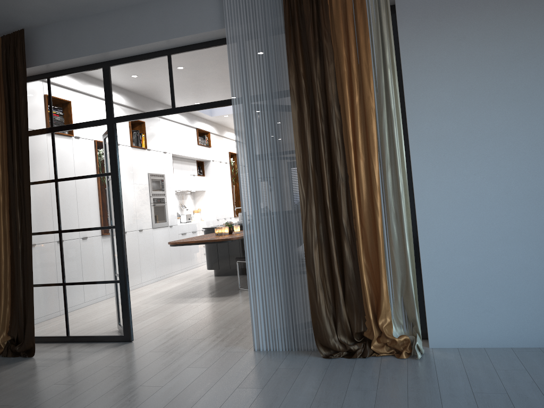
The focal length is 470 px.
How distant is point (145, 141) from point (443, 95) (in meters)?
6.12

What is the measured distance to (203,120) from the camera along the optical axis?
11.0 metres

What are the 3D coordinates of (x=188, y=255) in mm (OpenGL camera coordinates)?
(-1722, -1317, -9754)

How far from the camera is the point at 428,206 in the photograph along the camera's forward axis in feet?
11.6

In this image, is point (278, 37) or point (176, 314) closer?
point (278, 37)

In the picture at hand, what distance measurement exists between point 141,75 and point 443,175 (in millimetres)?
2859

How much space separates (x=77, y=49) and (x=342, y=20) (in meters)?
2.47

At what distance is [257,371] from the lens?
3368 millimetres

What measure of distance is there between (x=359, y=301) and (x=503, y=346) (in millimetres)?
1062

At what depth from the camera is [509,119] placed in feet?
11.1

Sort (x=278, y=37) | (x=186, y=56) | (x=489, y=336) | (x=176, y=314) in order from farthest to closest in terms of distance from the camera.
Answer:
1. (x=176, y=314)
2. (x=186, y=56)
3. (x=278, y=37)
4. (x=489, y=336)

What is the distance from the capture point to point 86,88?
4.62 meters

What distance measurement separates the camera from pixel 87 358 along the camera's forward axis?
404cm

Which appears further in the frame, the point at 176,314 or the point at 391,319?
the point at 176,314

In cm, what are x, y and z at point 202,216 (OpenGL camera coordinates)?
(-168, -60, -1144)

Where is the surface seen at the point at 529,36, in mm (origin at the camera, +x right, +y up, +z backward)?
(1835, 1107, -3358)

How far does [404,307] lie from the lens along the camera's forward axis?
3.53 metres

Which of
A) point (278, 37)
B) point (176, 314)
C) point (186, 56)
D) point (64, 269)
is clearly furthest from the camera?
point (176, 314)

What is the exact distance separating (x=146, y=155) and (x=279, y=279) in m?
5.42

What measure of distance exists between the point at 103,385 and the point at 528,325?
10.0 feet

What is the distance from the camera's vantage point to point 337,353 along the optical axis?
3.49 m

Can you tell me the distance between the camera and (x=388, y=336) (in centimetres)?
340

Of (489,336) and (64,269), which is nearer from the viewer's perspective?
(489,336)
